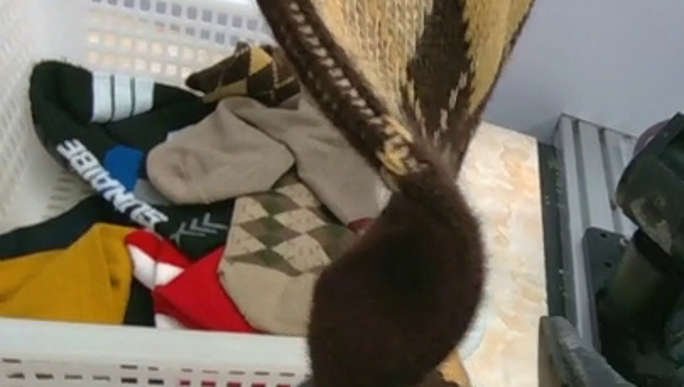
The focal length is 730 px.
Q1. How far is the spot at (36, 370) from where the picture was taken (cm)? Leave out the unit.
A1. 30.0

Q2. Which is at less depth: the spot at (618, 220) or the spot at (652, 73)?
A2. spot at (618, 220)

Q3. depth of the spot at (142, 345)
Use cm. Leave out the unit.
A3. 27.2

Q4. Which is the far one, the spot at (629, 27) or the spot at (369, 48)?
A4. spot at (629, 27)

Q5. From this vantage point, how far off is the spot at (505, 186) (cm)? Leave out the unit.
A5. 62.5

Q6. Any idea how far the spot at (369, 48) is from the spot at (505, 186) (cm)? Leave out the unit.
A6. 56.8

